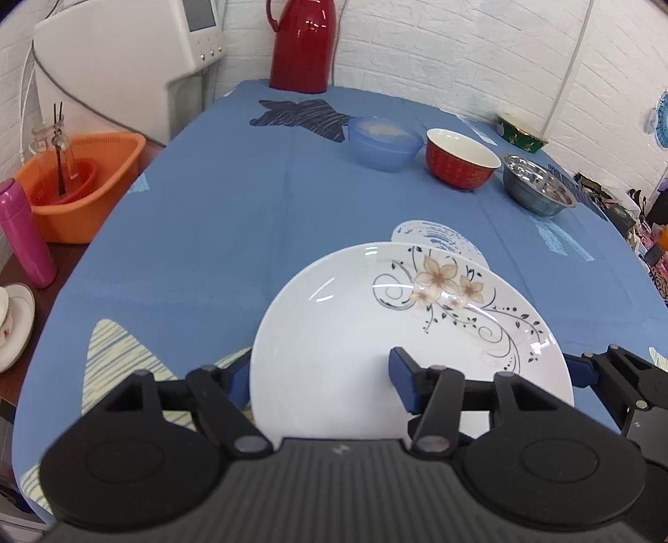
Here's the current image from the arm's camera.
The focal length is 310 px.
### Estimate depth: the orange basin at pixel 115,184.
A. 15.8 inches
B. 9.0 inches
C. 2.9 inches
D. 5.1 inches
A

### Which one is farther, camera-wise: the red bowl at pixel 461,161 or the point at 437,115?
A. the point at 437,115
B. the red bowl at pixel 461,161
A

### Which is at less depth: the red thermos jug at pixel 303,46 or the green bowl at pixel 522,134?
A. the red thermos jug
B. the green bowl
A

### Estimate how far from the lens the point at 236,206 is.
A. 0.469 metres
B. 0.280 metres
B

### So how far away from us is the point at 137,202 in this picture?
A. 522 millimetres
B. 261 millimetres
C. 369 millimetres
B

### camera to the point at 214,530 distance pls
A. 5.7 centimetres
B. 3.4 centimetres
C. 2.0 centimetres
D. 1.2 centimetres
B

